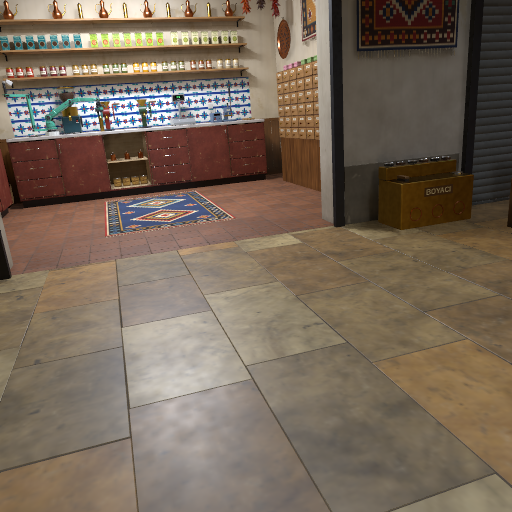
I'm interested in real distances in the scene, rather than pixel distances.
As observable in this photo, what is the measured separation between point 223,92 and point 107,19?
178.1cm

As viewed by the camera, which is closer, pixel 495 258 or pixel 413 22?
pixel 495 258

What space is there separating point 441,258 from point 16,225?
4.161 meters

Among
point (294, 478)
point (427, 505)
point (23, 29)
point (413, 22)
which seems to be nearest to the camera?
point (427, 505)

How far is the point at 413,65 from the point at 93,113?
4.385m

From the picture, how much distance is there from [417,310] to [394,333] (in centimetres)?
26.8

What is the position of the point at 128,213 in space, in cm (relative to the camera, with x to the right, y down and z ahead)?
(-138.3, -46.1, 492.3)

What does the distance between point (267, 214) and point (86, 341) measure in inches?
102.07

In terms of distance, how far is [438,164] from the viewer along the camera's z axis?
3.652 meters

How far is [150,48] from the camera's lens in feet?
20.058

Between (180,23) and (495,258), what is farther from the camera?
(180,23)

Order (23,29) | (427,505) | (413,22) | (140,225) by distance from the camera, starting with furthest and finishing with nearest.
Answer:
1. (23,29)
2. (140,225)
3. (413,22)
4. (427,505)

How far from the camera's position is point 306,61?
5.371m

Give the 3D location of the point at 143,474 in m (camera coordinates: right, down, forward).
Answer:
(-0.311, 0.604, 1.255)

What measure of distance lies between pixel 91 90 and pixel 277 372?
5.678 m

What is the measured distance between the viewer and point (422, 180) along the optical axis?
3432 mm

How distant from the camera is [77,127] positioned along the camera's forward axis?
5966 millimetres

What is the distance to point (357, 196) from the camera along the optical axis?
3726 millimetres

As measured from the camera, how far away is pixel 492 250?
9.397 feet

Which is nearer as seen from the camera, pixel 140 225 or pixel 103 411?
pixel 103 411

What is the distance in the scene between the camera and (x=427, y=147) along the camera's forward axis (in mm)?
3823

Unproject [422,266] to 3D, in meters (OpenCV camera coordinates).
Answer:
(0.982, 0.062, 2.676)

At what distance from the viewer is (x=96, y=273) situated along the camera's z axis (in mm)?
3006
